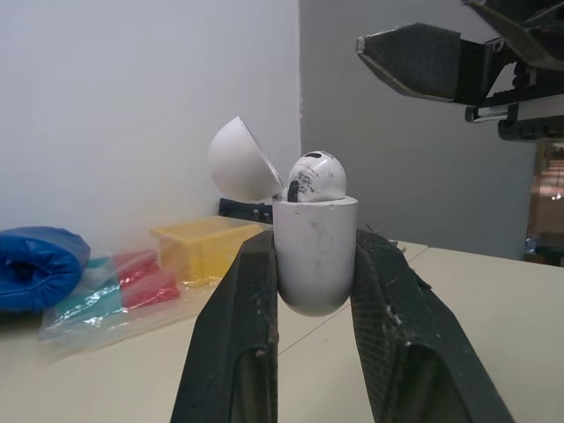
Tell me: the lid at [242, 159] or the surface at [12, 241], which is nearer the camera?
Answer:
the lid at [242, 159]
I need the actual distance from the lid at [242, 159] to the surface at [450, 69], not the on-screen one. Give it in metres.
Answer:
0.114 m
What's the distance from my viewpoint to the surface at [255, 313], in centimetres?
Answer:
6.4 cm
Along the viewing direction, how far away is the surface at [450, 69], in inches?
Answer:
5.7 in
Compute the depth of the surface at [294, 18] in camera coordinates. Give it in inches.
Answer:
36.3 in
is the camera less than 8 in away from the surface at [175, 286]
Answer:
no
